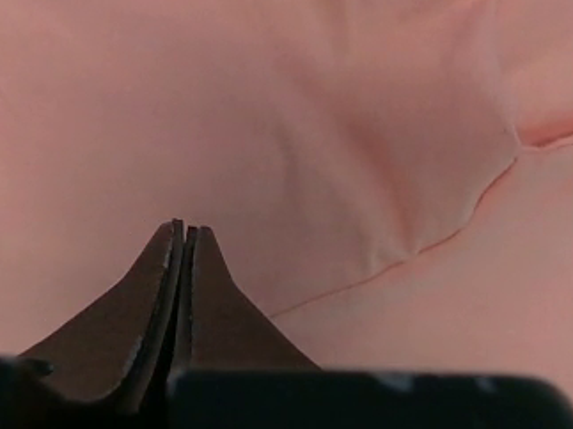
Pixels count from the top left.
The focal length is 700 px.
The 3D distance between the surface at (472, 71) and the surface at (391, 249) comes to 56mm.
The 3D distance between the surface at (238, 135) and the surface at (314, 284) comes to 48mm.
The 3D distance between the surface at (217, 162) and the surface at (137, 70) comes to 34mm.
